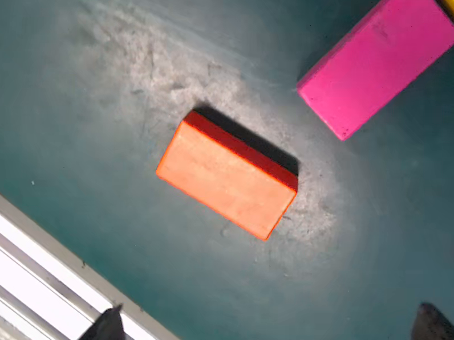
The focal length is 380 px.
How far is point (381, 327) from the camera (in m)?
0.204
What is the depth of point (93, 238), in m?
0.209
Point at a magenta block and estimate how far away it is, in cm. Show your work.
Position in the image: (402, 36)
Edge pixels: (351, 30), (404, 87)
Size in the image = √((404 - 351)² + (87 - 30)²) = 78 px
Real size ≈ 3.1 cm
Depth = focal length · real size / size in the image = 380 · 3.1 / 78 = 15.1 cm
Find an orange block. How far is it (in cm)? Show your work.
Position in the image: (208, 162)
Edge pixels: (171, 140), (284, 210)
Size in the image = √((284 - 171)² + (210 - 140)²) = 133 px
Real size ≈ 5.9 cm
Depth = focal length · real size / size in the image = 380 · 5.9 / 133 = 16.9 cm
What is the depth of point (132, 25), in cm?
17.4
